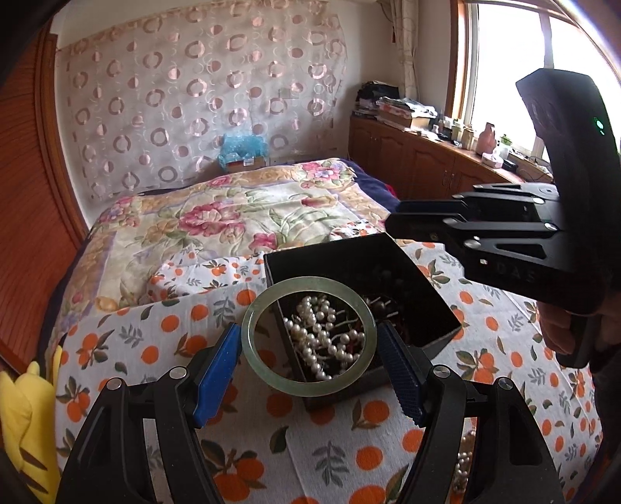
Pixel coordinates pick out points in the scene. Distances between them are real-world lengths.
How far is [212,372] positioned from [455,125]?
188.9 centimetres

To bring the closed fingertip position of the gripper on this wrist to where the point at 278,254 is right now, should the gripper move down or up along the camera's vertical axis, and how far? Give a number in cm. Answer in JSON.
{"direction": "up", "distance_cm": 4.3}

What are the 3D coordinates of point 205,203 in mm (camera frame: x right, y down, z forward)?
(-475, -274, 984)

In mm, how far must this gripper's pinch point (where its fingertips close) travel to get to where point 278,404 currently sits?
85

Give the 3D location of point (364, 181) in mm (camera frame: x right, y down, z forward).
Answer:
(281, -429, 1175)

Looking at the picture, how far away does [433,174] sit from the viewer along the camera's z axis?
1290 mm

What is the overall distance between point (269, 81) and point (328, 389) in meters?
1.973

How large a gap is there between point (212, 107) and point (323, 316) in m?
1.840

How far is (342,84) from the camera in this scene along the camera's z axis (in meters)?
1.589

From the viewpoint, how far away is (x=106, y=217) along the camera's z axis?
0.822m

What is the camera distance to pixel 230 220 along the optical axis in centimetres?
87.4

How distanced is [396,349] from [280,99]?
1973 millimetres

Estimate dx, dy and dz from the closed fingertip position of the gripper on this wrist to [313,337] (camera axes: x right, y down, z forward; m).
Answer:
(0.002, 0.024, 0.054)

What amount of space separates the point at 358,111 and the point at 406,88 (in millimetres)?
506

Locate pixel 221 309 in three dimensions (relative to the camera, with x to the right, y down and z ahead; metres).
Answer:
(-0.090, 0.046, 0.228)

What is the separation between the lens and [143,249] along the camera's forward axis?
2.414ft

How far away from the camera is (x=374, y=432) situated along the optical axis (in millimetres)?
145

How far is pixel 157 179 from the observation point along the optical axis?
4.976 feet

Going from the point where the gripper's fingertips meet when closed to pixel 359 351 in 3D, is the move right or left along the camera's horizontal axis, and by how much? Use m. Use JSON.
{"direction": "right", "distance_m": 0.041}

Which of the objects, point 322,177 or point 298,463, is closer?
point 298,463

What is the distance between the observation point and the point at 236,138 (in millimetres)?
1624

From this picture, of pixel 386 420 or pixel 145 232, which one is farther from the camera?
pixel 145 232

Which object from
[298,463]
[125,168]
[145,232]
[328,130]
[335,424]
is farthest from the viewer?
[328,130]

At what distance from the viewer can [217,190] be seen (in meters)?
1.054

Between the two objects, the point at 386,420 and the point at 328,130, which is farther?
the point at 328,130

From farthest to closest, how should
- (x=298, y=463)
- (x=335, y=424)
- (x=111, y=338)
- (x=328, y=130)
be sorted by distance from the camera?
1. (x=328, y=130)
2. (x=111, y=338)
3. (x=335, y=424)
4. (x=298, y=463)

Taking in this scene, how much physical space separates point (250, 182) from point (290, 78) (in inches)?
42.68
